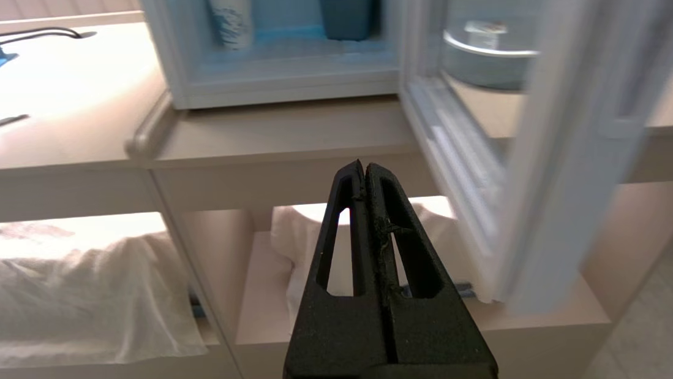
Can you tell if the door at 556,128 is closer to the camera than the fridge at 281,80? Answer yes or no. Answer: yes
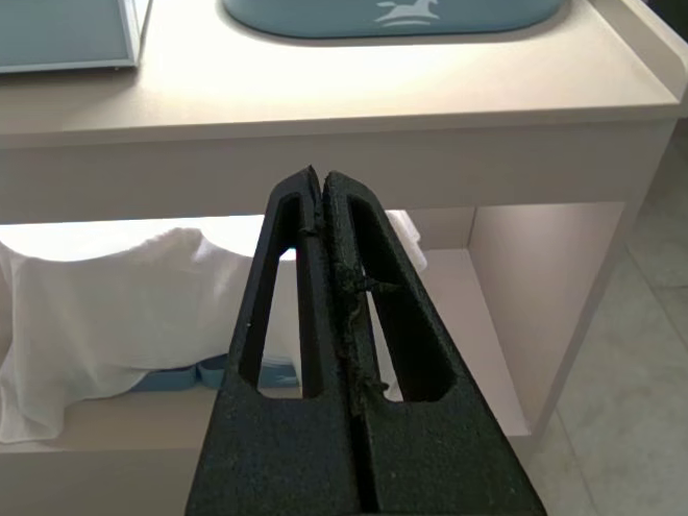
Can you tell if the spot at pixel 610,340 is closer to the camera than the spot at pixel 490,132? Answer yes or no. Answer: no
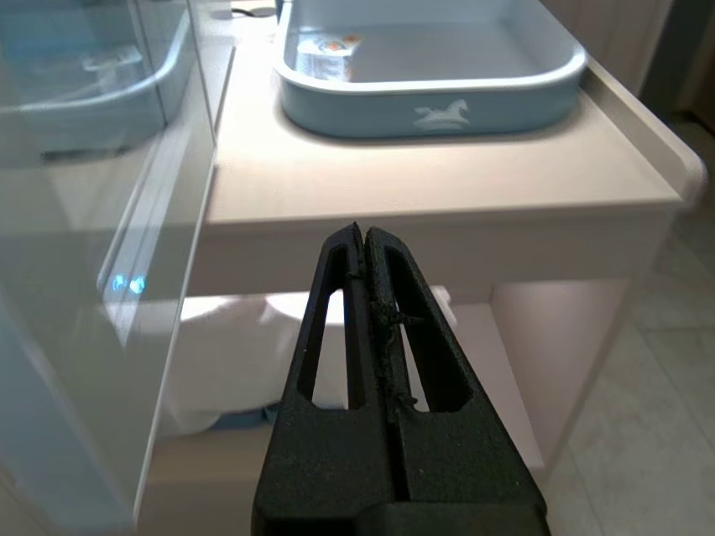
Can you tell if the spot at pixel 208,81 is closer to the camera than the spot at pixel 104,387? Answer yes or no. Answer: no
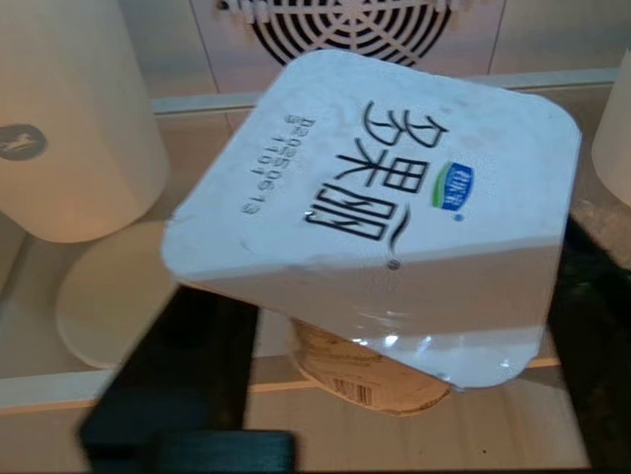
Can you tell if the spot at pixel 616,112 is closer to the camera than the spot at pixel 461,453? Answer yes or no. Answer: yes
